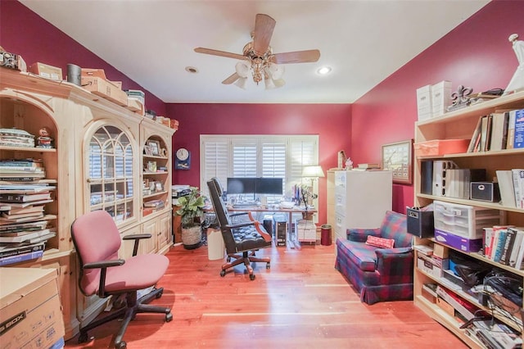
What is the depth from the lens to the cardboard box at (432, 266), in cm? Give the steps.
Opposite edges: (417, 261), (447, 269)
Physical span across the line of sight ≈ 28.0 cm
Apparent span = √((447 − 417)² + (269 − 261)²) = 31 px
Focal length ≈ 190 px
Depth = focal length × physical span ÷ apparent span = 190 × 28.0 ÷ 31 = 171.6 cm
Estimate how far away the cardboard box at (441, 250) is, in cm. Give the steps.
Opposite edges: (440, 244), (440, 258)
Physical span across the line of sight ≈ 12.4 cm
Apparent span = 258 − 244 = 14 px
Depth = focal length × physical span ÷ apparent span = 190 × 12.4 ÷ 14 = 168.3 cm
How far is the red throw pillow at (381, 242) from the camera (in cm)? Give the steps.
Opposite edges: (366, 240), (394, 245)
Physical span across the line of sight ≈ 34.0 cm
Apparent span = √((394 − 366)² + (245 − 240)²) = 28 px
Depth = focal length × physical span ÷ apparent span = 190 × 34.0 ÷ 28 = 230.7 cm
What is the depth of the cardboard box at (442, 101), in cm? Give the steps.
Opposite edges: (441, 81), (442, 114)
Physical span across the line of sight ≈ 29.2 cm
Apparent span = √((442 − 441)² + (114 − 81)²) = 33 px
Depth = focal length × physical span ÷ apparent span = 190 × 29.2 ÷ 33 = 168.1 cm
